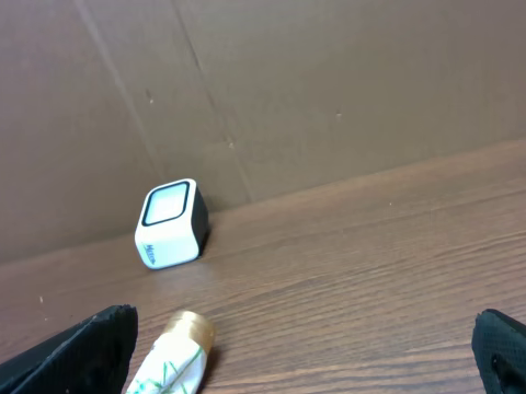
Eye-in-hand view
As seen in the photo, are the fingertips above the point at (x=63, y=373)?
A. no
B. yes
B
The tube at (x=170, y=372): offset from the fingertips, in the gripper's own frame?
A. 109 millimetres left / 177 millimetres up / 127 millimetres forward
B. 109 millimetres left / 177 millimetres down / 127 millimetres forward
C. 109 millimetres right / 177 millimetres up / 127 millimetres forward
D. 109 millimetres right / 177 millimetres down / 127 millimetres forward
B
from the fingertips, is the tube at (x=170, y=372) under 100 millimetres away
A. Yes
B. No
B
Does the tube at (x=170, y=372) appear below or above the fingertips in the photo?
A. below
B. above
A
